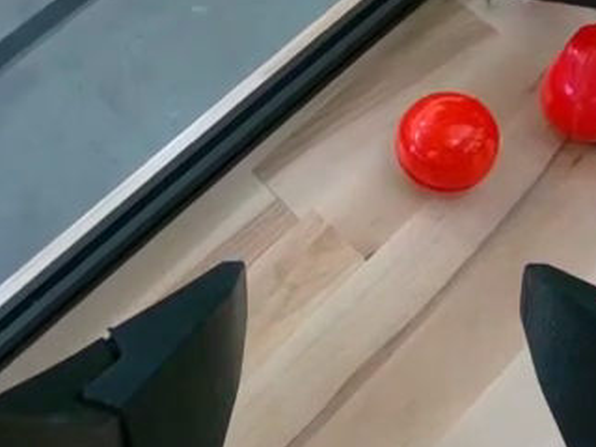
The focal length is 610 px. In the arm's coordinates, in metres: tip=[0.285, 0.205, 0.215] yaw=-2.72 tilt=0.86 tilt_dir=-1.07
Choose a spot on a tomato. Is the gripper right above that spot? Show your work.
Tomato: pixel (447, 138)
Where the gripper would land: (393, 429)
Error right in the image ≈ 0.034 m
Error up in the image ≈ 0.133 m
Image right, in the arm's axes = (cos(yaw), sin(yaw)) = (cos(-2.72), sin(-2.72)) = (-0.912, -0.409)
Image up, in the arm's axes = (-sin(yaw), cos(yaw)) = (0.409, -0.912)
Move = error right × image right + error up × image up = 0.034 × (-0.912, -0.409) + 0.133 × (0.409, -0.912) = (0.023, -0.135) m
Goal = tip + move = (0.285, 0.205) + (0.023, -0.135) = (0.308, 0.070) m
Distance to move = √(0.023² + (-0.135)²) = 0.137 m
Lined up (within 0.02 m)? 0.137 ≥ 0.02, so no
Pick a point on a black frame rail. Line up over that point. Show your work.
Black frame rail: pixel (287, 84)
Where the gripper would land: (393, 429)
Error right in the image ≈ -0.054 m
Error up in the image ≈ 0.193 m
Image right, in the arm's axes = (cos(yaw), sin(yaw)) = (cos(-2.72), sin(-2.72)) = (-0.912, -0.409)
Image up, in the arm's axes = (-sin(yaw), cos(yaw)) = (0.409, -0.912)
Move = error right × image right + error up × image up = -0.054 × (-0.912, -0.409) + 0.193 × (0.409, -0.912) = (0.128, -0.154) m
Goal = tip + move = (0.285, 0.205) + (0.128, -0.154) = (0.413, 0.051) m
Distance to move = √(0.128² + (-0.154)²) = 0.200 m
Lined up already (within 0.02 m)? 0.200 ≥ 0.02, so no
